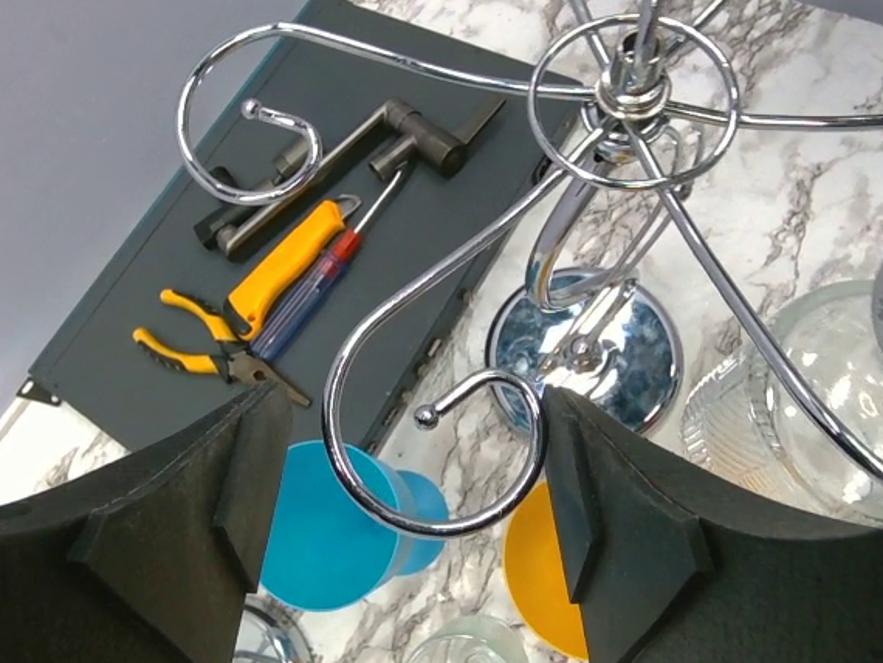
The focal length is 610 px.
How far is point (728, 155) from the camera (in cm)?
50.4
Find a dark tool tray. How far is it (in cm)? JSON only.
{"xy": [92, 364], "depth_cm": 50.0}
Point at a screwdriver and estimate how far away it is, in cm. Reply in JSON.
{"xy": [299, 305], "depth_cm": 46.3}
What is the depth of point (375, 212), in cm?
48.6
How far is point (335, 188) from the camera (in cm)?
51.1
